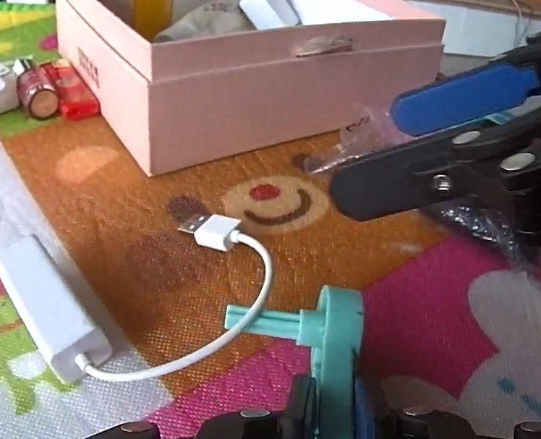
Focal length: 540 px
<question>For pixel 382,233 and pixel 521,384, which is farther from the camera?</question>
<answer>Pixel 382,233</answer>
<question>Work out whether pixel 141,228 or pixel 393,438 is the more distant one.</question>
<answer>Pixel 141,228</answer>
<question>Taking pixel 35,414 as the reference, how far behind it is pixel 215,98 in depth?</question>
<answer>Roughly 10cm</answer>
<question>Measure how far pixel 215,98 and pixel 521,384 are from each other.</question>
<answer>Roughly 18cm</answer>
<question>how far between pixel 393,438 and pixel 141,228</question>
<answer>Roughly 16cm</answer>
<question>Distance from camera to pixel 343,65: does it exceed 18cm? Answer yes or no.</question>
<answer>Yes</answer>
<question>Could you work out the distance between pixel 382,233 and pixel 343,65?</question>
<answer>Roughly 10cm</answer>
